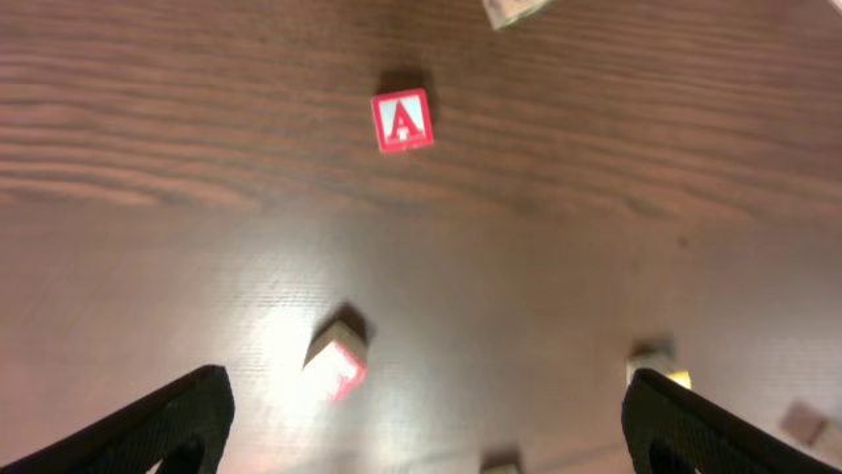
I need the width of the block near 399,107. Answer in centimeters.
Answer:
3.0
